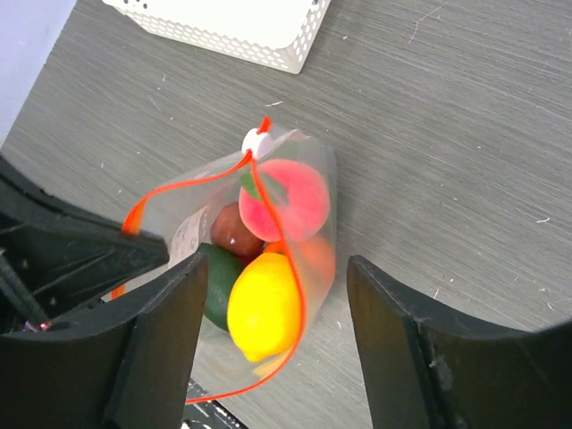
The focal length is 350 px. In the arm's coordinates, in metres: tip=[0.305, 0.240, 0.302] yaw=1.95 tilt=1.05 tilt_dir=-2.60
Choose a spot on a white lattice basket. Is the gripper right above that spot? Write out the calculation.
White lattice basket: pixel (271, 33)
Where the gripper would land: (347, 267)
Error right in the image ≈ -0.066 m
Error up in the image ≈ 0.260 m
Image right, in the arm's axes = (cos(yaw), sin(yaw)) = (cos(1.95), sin(1.95)) = (-0.370, 0.929)
Image up, in the arm's axes = (-sin(yaw), cos(yaw)) = (-0.929, -0.370)
Move = error right × image right + error up × image up = -0.066 × (-0.370, 0.929) + 0.260 × (-0.929, -0.370) = (-0.217, -0.158) m
Goal = tip + move = (0.305, 0.240) + (-0.217, -0.158) = (0.088, 0.082) m
Length of the move = √((-0.217)² + (-0.158)²) = 0.268 m
Lined up (within 0.02 m)? 0.268 ≥ 0.02, so no
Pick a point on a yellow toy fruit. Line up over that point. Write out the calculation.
Yellow toy fruit: pixel (264, 306)
Where the gripper would land: (347, 267)
Error right in the image ≈ -0.049 m
Error up in the image ≈ -0.032 m
Image right, in the arm's axes = (cos(yaw), sin(yaw)) = (cos(1.95), sin(1.95)) = (-0.370, 0.929)
Image up, in the arm's axes = (-sin(yaw), cos(yaw)) = (-0.929, -0.370)
Move = error right × image right + error up × image up = -0.049 × (-0.370, 0.929) + (-0.032) × (-0.929, -0.370) = (0.048, -0.034) m
Goal = tip + move = (0.305, 0.240) + (0.048, -0.034) = (0.353, 0.206) m
Length of the move = √(0.048² + (-0.034)²) = 0.059 m
Lined up to begin with (within 0.02 m)? 0.059 ≥ 0.02, so no
